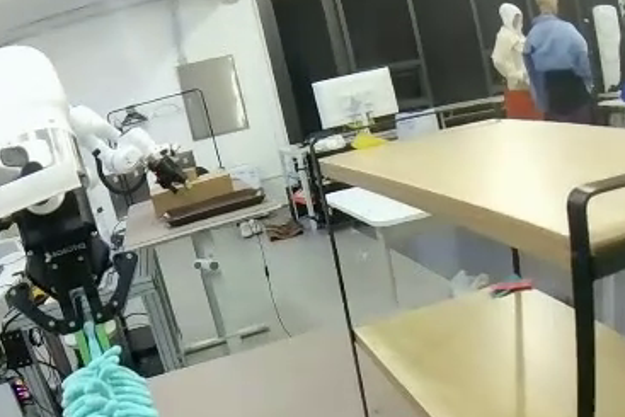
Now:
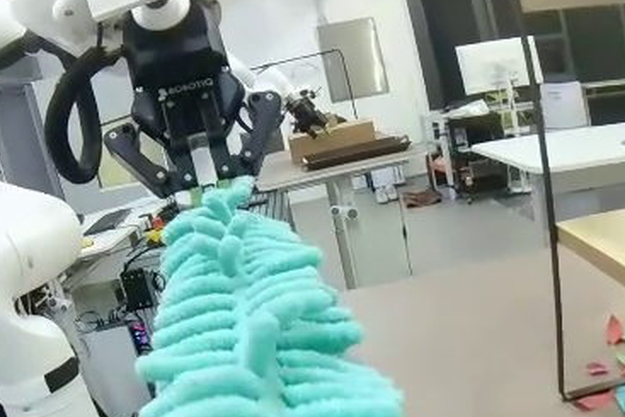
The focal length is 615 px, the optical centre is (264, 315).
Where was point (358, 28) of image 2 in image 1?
[218, 66]
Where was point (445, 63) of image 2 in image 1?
[303, 96]
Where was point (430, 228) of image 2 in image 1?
[291, 264]
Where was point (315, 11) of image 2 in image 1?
[176, 50]
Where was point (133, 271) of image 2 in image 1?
[12, 332]
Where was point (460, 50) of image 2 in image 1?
[317, 86]
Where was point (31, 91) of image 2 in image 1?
out of view
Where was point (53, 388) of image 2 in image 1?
out of view
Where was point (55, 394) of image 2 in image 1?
out of view
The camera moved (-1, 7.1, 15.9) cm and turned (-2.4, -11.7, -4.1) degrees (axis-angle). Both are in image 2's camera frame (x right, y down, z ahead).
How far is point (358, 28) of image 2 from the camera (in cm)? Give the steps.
Same point in image 1: (218, 66)
Lens distortion: too large to triangulate
Depth ≈ 564.8 cm
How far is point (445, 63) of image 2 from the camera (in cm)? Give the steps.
Same point in image 1: (303, 96)
Lens distortion: too large to triangulate
Depth ≈ 590.1 cm
